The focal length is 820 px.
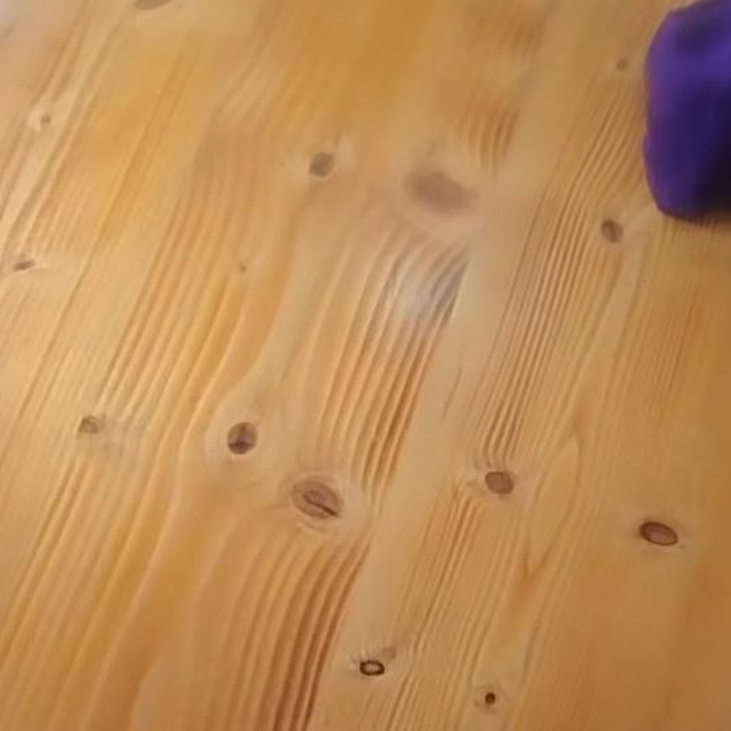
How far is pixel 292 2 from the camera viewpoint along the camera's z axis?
20.39 inches

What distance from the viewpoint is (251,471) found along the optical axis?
0.463 metres

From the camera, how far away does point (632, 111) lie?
48.5 cm

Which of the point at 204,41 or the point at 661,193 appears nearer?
the point at 661,193

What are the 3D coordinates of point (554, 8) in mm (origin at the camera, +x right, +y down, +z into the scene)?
(118, -221, 505)

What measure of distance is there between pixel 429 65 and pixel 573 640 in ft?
1.148

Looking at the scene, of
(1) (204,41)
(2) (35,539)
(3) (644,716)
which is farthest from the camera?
(1) (204,41)

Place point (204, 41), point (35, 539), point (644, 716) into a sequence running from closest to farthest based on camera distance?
point (644, 716) → point (35, 539) → point (204, 41)

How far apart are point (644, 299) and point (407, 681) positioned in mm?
252

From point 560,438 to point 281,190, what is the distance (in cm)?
21.9

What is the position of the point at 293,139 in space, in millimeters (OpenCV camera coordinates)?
(-41, -135, 505)

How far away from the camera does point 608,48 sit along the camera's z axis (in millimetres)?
496

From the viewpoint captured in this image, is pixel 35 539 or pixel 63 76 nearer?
pixel 35 539

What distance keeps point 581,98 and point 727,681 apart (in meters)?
0.348

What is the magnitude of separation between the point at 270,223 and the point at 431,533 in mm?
203

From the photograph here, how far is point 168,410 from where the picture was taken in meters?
0.476

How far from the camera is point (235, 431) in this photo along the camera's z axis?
0.467 meters

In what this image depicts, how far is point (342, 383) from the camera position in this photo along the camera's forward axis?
0.470m

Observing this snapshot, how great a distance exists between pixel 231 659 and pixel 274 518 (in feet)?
0.251

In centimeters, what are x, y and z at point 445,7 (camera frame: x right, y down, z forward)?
(5.1, -22.2, 51.5)

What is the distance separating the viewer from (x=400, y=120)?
1.642ft

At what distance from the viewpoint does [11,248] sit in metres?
0.501
